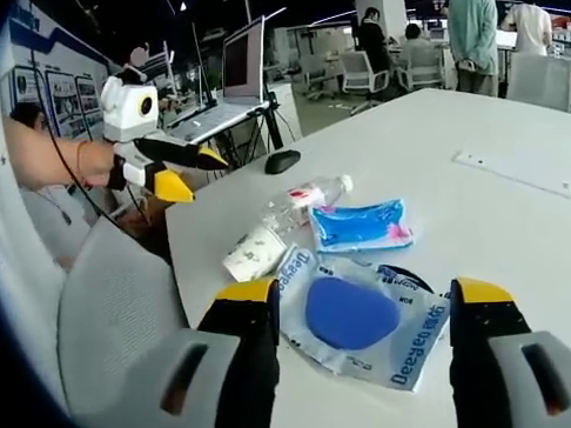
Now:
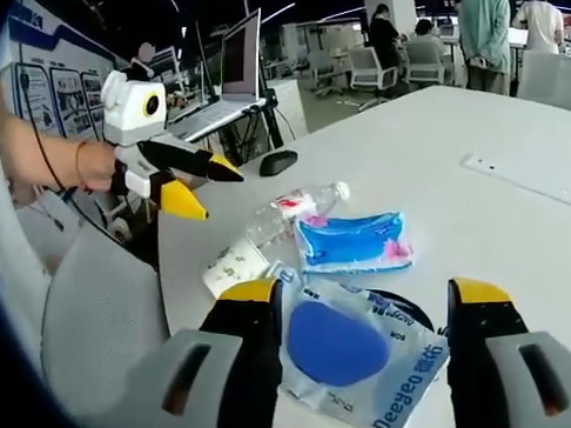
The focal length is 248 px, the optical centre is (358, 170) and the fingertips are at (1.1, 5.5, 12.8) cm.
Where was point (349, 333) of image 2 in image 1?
[362, 301]
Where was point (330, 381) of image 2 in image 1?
[348, 346]
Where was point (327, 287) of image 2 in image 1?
[340, 263]
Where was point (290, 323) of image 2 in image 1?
[308, 299]
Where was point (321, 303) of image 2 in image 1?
[335, 278]
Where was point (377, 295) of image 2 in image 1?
[385, 268]
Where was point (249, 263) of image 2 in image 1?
[268, 247]
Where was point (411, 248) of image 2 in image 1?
[411, 231]
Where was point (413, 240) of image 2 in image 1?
[413, 225]
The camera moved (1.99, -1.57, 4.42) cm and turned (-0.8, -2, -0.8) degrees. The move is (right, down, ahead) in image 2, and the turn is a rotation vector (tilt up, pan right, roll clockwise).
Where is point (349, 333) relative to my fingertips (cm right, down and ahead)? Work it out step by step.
Same point in image 1: (362, 301)
Lens distortion: too large to triangulate
Estimated depth ≈ 19.5 cm
Right of the camera ≈ -0.9 cm
Down from the camera ≈ 15.2 cm
From the fingertips = (right, down, depth) − fingertips = (-0.9, 15.2, 19.5) − (1.1, 5.5, 12.8) = (-2.0, 9.7, 6.7) cm
Between the fingers? no
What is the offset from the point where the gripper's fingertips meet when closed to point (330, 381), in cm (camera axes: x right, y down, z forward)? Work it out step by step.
Same point in image 1: (348, 346)
Lens distortion: too large to triangulate
Estimated depth ≈ 15.7 cm
Right of the camera ≈ -2.5 cm
Down from the camera ≈ 18.5 cm
From the fingertips = (right, down, depth) − fingertips = (-2.5, 18.5, 15.7) − (1.1, 5.5, 12.8) = (-3.6, 13.0, 2.9) cm
Between the fingers? no
